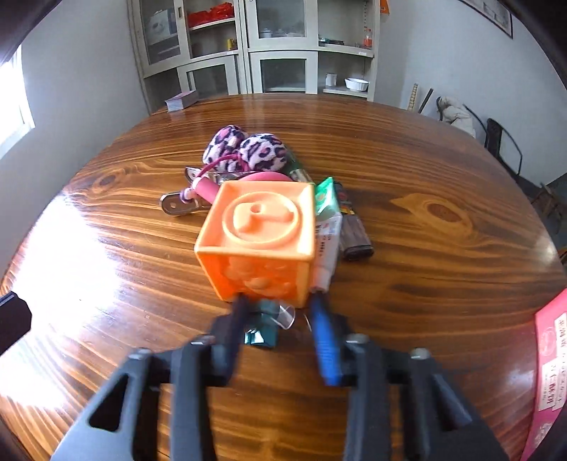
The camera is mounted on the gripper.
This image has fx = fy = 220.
In reality, the orange cube is 5.3 centimetres wide.
From where the picture was taken, the orange cube is about 9.6 centimetres away.
